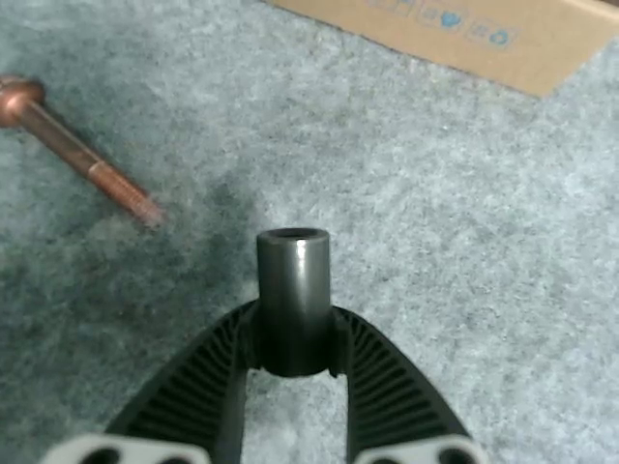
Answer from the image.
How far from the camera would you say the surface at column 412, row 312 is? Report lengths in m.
About 0.169 m.
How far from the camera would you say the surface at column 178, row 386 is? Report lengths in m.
About 0.091 m.
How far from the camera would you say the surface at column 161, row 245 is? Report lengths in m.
About 0.155 m.
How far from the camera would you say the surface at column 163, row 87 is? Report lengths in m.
About 0.172 m.
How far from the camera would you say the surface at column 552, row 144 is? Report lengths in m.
About 0.205 m.
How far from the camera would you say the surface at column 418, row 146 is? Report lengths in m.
About 0.189 m.
